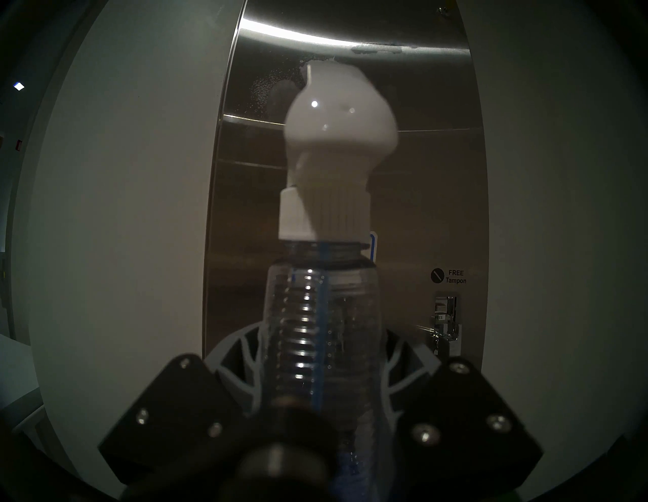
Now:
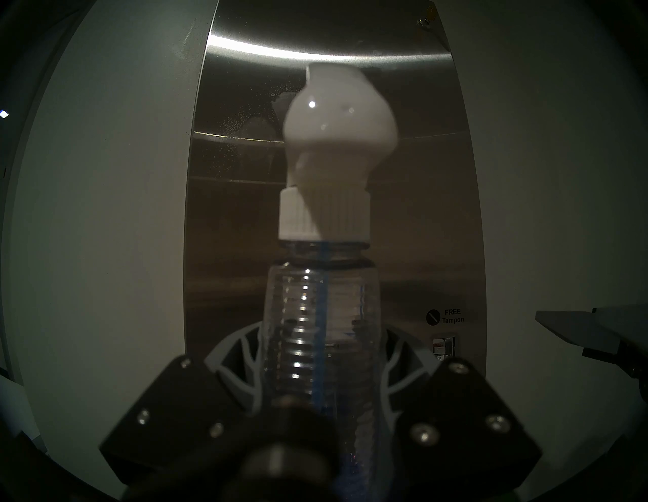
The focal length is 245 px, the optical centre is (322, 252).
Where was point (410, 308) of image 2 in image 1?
[416, 265]
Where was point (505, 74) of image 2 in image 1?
[518, 67]
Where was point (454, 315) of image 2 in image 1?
[457, 277]
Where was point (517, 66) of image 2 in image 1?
[530, 61]
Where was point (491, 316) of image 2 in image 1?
[492, 289]
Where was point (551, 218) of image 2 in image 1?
[556, 204]
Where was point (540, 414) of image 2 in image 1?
[536, 395]
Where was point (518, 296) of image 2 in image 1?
[520, 273]
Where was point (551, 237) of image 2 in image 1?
[555, 222]
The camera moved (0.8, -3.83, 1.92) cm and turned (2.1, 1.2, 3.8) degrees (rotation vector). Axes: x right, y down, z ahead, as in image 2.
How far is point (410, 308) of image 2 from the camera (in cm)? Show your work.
Match in image 1: (416, 265)
Lens distortion: small
With the camera's turn undone = (416, 265) rotated by (-2.1, -1.2, -3.8) degrees = (411, 268)
Parallax in y = 268 - 308 = -40 px
Pixels from centre = 268 - 252 = 16 px
Depth = (focal length * move down - pixels from centre * move ahead) / parallax = (245 * (-3.83) - 16 * 1.92) / (-40) = (-938.35 - 30.72) / (-40) = -969.07 / (-40) = 24.2 cm
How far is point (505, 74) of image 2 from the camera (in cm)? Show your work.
Match in image 1: (518, 67)
Lens distortion: too large to triangulate
Estimated depth ≈ 36.9 cm
